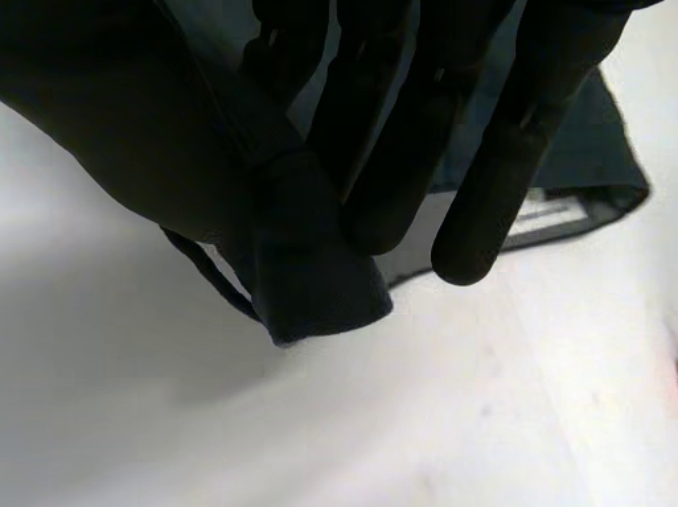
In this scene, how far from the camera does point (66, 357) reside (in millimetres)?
186

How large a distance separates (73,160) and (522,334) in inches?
10.29

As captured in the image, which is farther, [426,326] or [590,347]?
[590,347]

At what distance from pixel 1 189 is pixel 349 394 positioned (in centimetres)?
17.1

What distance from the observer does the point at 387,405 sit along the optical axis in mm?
255

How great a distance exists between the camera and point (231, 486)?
20.6 centimetres

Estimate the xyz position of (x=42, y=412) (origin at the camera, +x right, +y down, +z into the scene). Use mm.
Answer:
(-106, 57, 177)

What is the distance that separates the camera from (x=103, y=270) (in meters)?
0.202

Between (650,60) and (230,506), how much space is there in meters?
0.545

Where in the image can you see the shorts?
(313, 273)

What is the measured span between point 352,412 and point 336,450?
0.019 metres

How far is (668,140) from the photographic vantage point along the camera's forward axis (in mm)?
492

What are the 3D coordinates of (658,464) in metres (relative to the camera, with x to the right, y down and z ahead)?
(0.213, 0.141, 0.356)

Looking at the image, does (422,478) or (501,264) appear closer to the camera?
(422,478)

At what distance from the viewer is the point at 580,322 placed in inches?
13.85

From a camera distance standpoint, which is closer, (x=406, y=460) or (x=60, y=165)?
(x=60, y=165)

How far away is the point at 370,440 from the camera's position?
9.64 inches

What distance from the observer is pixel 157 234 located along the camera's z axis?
218mm
